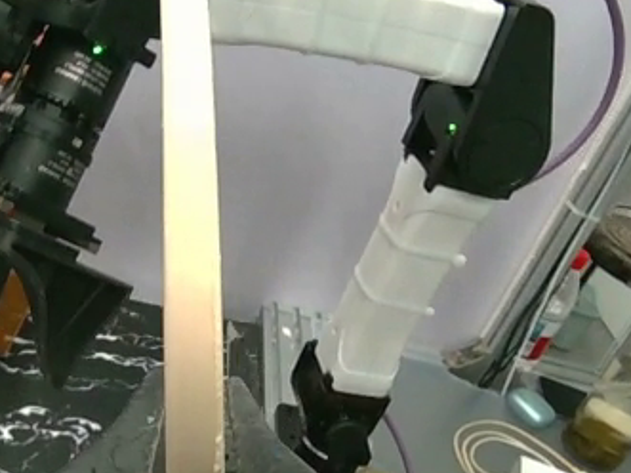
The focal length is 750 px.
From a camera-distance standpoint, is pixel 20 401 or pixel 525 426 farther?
pixel 525 426

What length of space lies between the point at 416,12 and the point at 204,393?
0.41 m

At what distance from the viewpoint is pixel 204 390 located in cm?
8.8

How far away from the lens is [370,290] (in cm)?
58.3

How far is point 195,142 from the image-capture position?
0.10 m

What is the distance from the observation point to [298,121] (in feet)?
2.77

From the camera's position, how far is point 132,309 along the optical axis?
0.85m

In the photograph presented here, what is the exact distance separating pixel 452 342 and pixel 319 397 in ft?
1.33

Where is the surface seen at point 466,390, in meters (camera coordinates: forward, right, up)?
(0.939, 0.182, -0.189)

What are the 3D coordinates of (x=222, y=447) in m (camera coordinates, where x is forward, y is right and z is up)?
(0.090, -0.011, -0.026)

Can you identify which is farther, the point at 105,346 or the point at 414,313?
the point at 105,346

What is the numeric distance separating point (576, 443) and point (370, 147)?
0.42 metres

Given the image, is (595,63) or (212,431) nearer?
(212,431)

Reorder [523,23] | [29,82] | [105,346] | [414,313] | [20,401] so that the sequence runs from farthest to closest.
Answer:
[105,346] > [20,401] > [414,313] > [523,23] > [29,82]

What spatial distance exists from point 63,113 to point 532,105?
0.29 m

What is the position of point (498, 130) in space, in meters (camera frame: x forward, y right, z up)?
(0.499, 0.113, 0.066)

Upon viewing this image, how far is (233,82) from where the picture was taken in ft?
2.68

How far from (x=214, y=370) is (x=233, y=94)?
0.76 metres

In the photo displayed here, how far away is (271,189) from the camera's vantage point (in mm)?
883

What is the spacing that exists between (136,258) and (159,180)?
0.11 m

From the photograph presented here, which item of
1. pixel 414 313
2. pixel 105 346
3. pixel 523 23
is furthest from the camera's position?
pixel 105 346

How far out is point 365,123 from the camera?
2.798 feet

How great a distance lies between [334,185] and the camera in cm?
88.8
